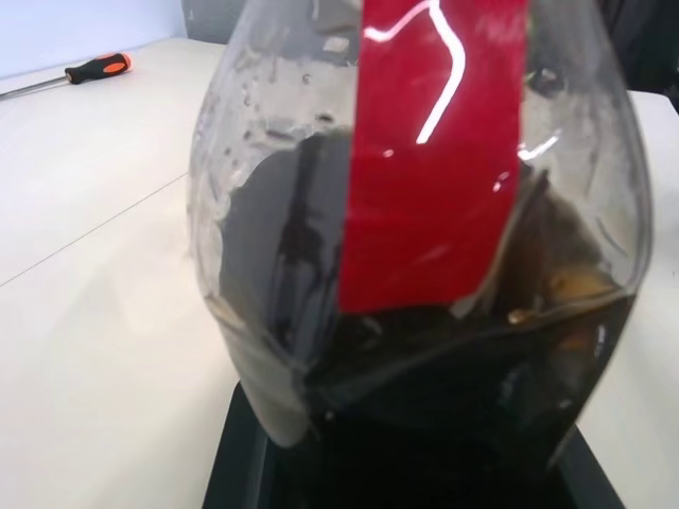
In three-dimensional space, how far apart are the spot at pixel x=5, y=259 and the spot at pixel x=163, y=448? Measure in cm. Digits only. 17.3
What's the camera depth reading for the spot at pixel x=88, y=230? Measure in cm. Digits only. 27.2
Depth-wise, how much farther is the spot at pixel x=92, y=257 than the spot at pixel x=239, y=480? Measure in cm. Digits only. 18.9
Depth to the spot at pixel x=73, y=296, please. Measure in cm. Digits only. 22.1
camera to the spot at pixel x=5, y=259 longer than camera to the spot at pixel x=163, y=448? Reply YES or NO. YES
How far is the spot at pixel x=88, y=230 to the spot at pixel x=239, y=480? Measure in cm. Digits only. 26.4
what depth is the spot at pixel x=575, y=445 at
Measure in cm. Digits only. 6.6
